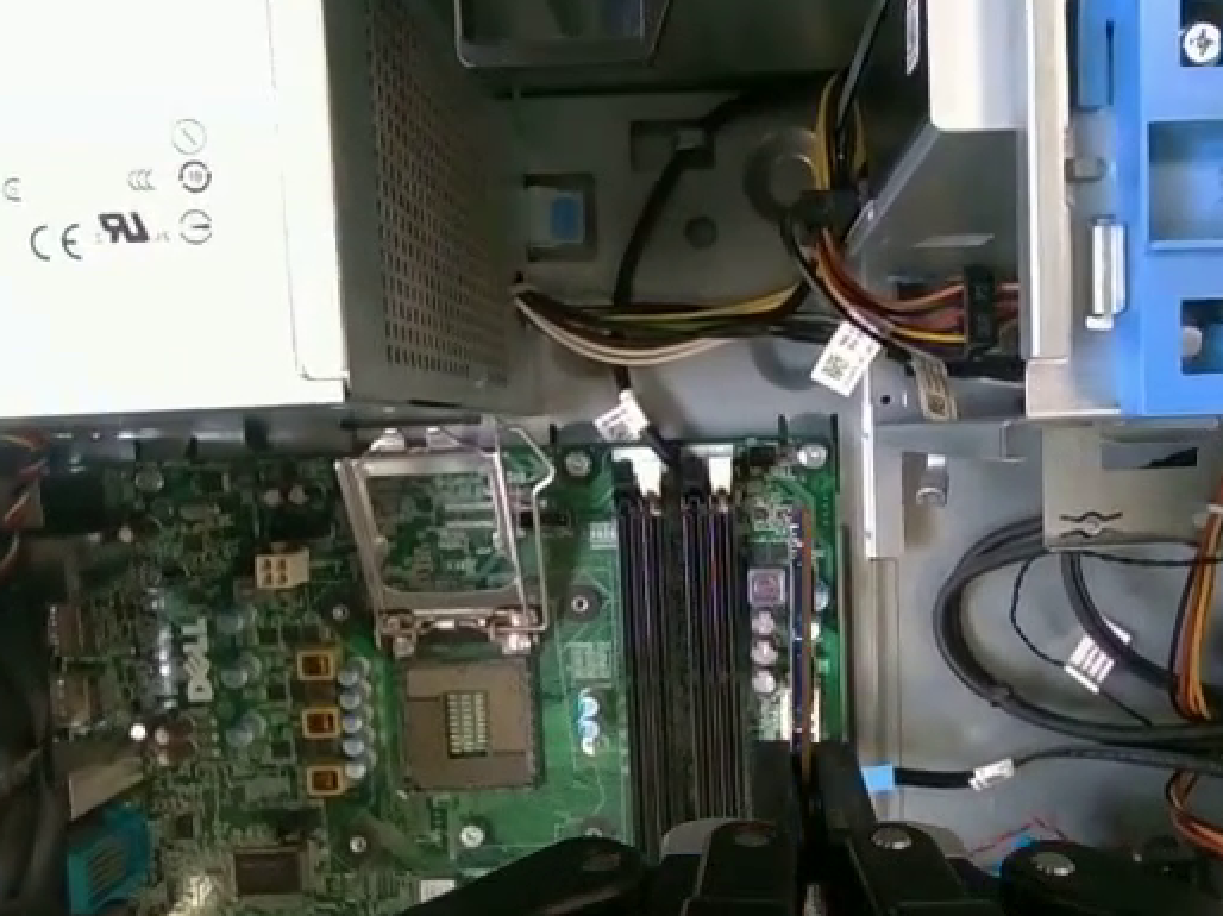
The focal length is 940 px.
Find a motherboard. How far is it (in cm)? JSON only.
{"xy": [346, 760], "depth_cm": 29.6}
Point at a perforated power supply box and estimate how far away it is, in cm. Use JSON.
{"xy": [241, 153], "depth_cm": 14.3}
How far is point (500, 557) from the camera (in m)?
0.291
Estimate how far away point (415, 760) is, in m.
0.295
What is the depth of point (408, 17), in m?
0.180
